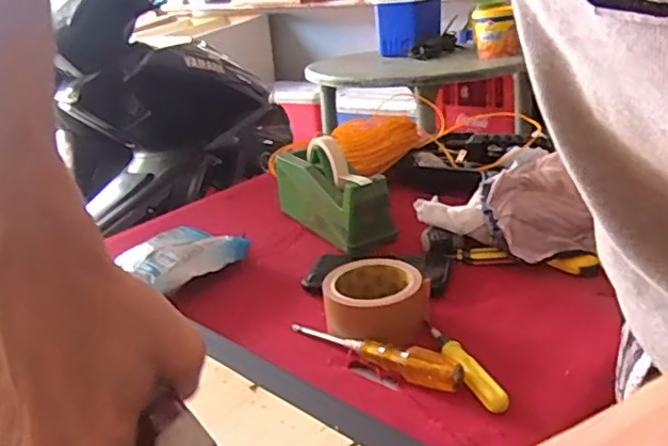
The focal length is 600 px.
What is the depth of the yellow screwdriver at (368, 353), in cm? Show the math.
Opposite edges: (291, 327), (462, 379)
Physical span across the line of sight: about 16.6 cm
Apparent span = sqrt((462 - 291)^2 + (379 - 327)^2) = 179 px
Distance from the camera = focal length * physical span / apparent span = 600 * 16.6 / 179 = 55.6 cm
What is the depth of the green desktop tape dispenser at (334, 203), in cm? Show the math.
Opposite edges: (277, 154), (394, 241)
Physical span across the line of sight: about 20.2 cm
Apparent span = sqrt((394 - 277)^2 + (241 - 154)^2) = 146 px
Distance from the camera = focal length * physical span / apparent span = 600 * 20.2 / 146 = 83.0 cm
